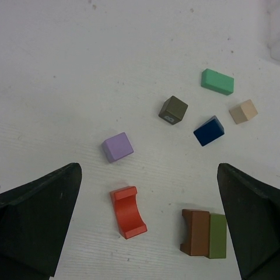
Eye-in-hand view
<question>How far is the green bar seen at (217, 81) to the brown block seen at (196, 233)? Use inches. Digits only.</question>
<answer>9.8</answer>
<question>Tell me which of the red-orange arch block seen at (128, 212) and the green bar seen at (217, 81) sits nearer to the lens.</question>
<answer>red-orange arch block</answer>
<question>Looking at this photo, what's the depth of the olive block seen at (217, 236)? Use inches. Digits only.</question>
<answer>12.3</answer>
